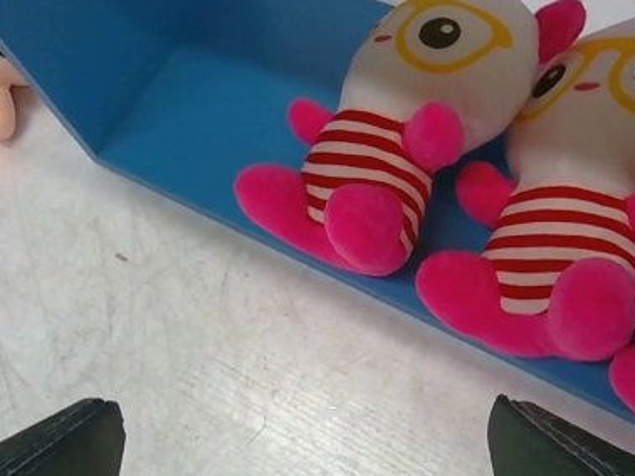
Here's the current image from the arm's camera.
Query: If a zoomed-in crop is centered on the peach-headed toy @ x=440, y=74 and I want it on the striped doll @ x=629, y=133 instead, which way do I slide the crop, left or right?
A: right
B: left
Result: A
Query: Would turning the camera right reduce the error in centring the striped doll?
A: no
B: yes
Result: B
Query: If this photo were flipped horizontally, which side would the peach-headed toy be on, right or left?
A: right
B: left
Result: B
